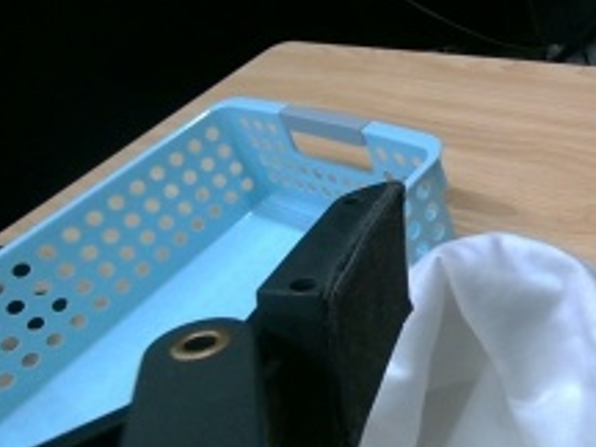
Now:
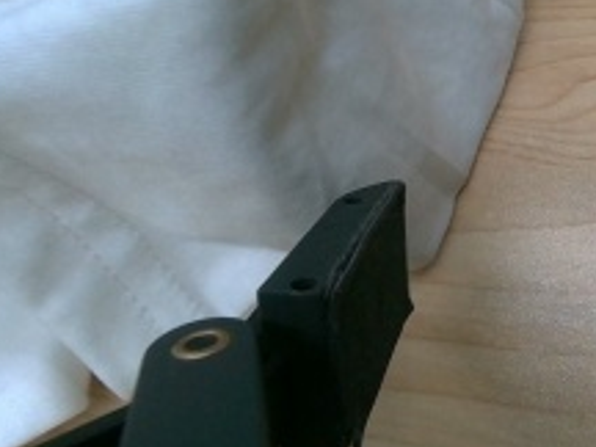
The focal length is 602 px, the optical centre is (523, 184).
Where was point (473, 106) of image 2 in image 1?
out of view
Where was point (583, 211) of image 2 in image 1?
out of view
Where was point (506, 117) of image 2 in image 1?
out of view
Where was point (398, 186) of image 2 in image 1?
on the gripper
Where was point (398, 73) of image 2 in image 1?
out of view
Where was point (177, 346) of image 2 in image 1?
on the gripper
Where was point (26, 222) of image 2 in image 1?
out of view
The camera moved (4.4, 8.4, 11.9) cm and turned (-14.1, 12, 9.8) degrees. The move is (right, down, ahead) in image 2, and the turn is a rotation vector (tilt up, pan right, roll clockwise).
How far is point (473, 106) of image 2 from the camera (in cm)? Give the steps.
Same point in image 1: out of view, so can't triangulate
Estimated depth ~ 13.4 cm
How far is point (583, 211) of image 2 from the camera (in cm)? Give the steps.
Same point in image 1: out of view, so can't triangulate
Estimated depth ~ 12.4 cm
